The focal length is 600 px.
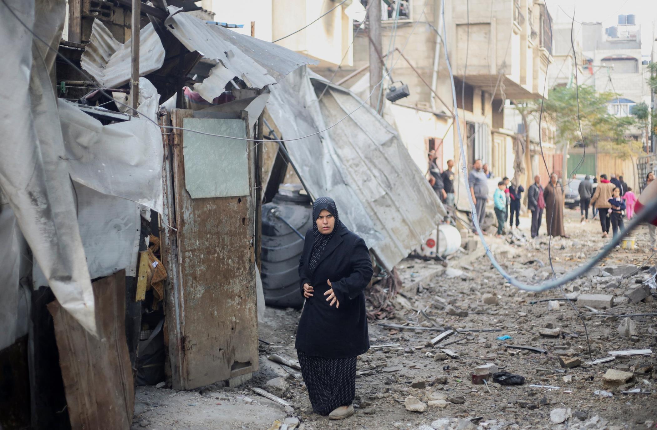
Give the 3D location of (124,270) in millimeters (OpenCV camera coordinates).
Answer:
(-1236, 334, 3619)

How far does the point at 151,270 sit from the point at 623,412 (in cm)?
330

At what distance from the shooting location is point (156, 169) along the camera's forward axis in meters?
3.39

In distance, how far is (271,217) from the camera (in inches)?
273

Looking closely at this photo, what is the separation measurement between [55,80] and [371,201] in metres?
4.40

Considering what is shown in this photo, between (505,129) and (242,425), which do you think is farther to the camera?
(505,129)

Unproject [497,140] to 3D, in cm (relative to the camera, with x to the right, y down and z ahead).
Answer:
(654, -288, 2309)

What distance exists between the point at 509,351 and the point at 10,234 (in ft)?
14.5

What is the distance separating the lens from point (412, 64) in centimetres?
1767

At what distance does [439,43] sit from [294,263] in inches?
476

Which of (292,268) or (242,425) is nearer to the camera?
(242,425)

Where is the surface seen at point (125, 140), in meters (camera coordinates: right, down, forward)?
(-1.12, -0.41, 3.30)

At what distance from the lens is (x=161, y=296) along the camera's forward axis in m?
4.36

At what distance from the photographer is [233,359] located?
461 centimetres

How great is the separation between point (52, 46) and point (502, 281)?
812 centimetres

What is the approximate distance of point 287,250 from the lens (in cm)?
677

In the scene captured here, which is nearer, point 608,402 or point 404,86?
point 608,402

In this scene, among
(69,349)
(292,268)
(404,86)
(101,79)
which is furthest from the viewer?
(404,86)

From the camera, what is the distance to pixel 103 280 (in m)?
3.38

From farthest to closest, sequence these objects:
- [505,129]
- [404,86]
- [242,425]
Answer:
[505,129] → [404,86] → [242,425]

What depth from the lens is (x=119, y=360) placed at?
3539 millimetres

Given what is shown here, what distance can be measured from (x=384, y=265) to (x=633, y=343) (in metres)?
2.56

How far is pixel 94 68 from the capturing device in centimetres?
477
